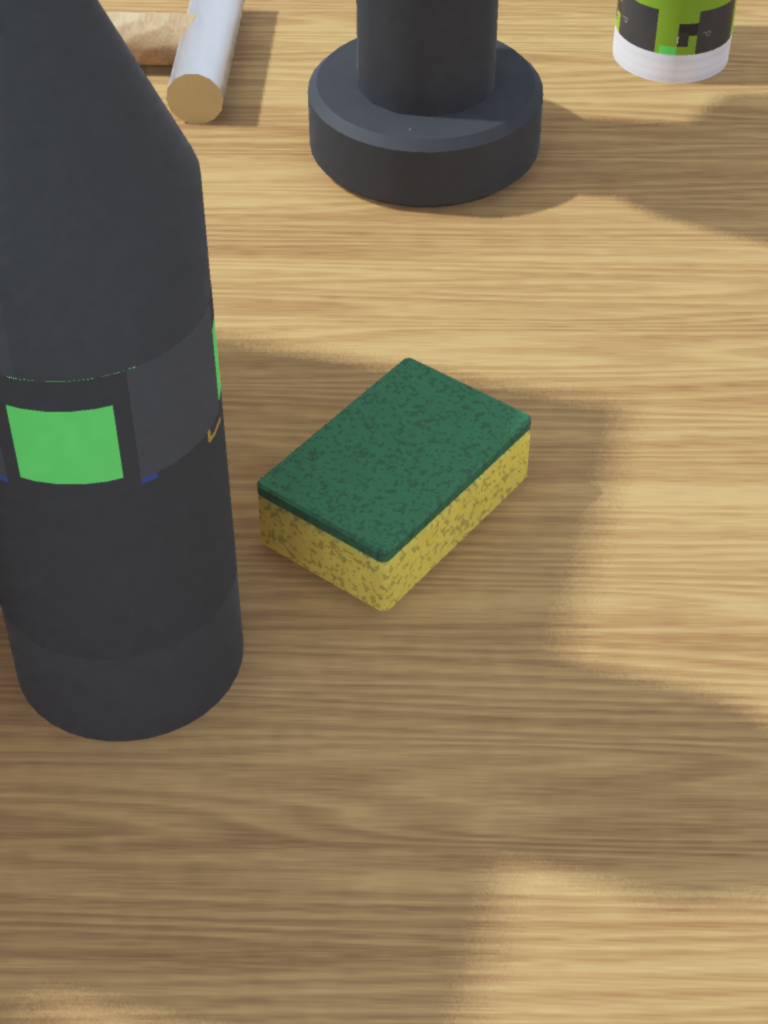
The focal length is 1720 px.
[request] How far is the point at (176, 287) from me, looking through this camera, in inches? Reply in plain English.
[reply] The camera is separated from the point at (176, 287) by 17.6 in.
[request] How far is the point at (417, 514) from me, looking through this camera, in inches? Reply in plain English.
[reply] The camera is separated from the point at (417, 514) by 22.8 in.
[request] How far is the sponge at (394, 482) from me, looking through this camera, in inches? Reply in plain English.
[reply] The camera is separated from the sponge at (394, 482) by 23.3 in.
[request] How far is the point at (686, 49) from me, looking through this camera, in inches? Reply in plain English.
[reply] The camera is separated from the point at (686, 49) by 32.5 in.
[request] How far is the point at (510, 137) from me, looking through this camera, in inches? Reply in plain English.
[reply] The camera is separated from the point at (510, 137) by 29.5 in.
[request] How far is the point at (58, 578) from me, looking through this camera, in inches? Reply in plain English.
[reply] The camera is separated from the point at (58, 578) by 19.6 in.
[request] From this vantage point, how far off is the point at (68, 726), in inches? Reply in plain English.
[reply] Relative to the camera, the point at (68, 726) sits at a depth of 21.7 in.
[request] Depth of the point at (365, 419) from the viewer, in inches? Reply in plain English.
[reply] Looking through the camera, the point at (365, 419) is about 24.2 in away.
